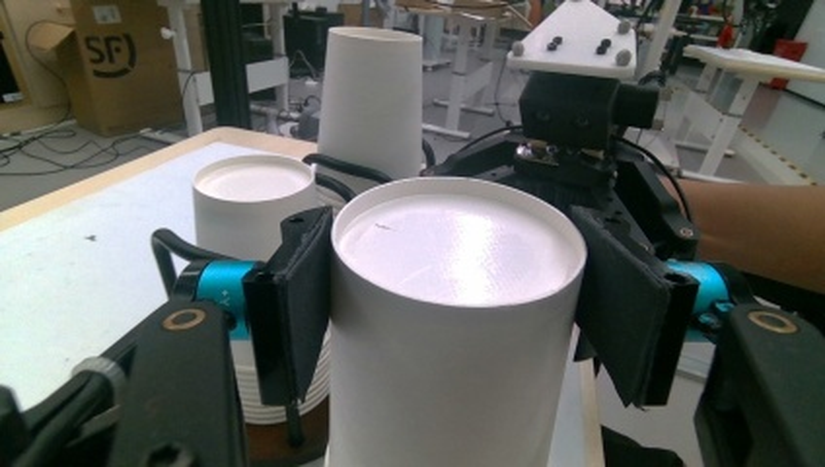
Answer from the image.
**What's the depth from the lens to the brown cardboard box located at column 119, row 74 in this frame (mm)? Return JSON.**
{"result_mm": 2144}

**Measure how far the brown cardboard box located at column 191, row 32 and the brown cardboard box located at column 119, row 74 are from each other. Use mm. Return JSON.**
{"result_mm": 490}

